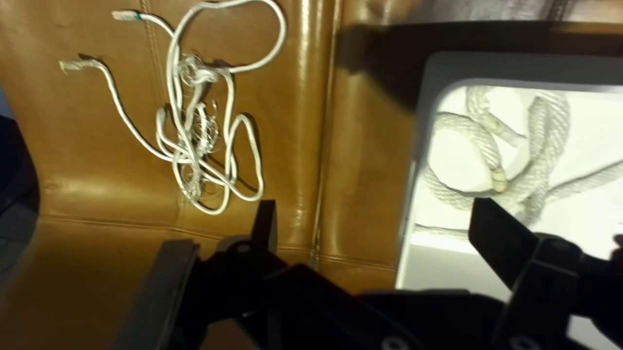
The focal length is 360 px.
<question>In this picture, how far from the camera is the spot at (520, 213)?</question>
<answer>About 43.7 cm</answer>
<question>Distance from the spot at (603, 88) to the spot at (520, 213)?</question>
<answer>About 22.5 cm</answer>
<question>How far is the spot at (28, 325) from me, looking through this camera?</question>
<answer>About 42.2 cm</answer>
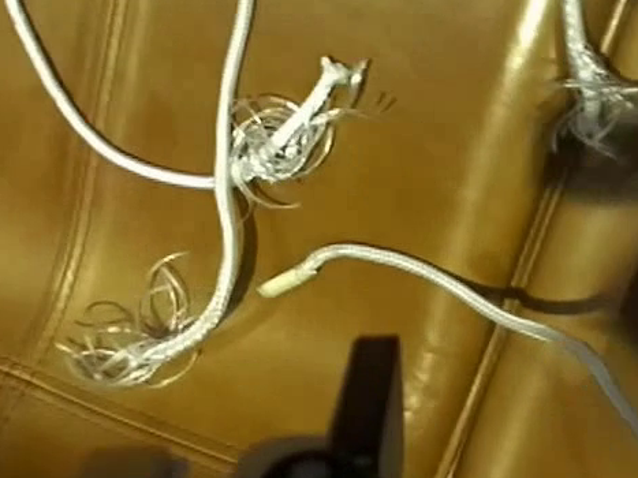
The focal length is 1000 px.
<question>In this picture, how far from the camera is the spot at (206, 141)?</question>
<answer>About 47.2 cm</answer>
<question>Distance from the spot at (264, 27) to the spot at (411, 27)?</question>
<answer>About 6.6 cm</answer>
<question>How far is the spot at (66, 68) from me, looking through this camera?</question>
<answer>About 48.6 cm</answer>
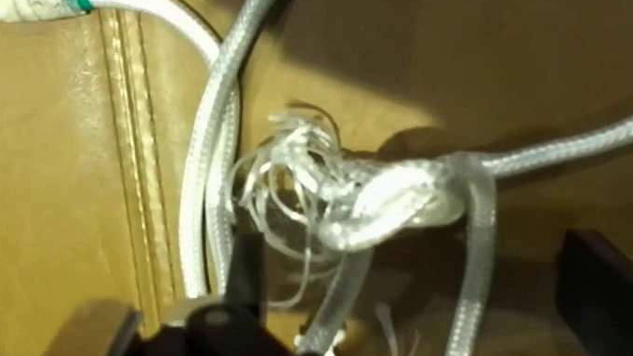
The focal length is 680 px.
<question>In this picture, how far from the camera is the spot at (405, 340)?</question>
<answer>About 18.7 cm</answer>
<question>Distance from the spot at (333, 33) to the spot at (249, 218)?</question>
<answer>About 5.5 cm</answer>
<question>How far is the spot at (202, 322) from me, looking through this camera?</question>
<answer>About 11.6 cm</answer>
